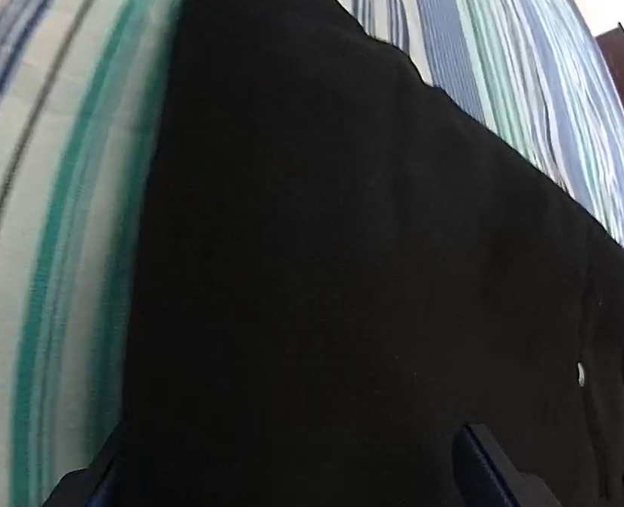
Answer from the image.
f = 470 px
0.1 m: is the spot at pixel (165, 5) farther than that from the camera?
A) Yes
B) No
A

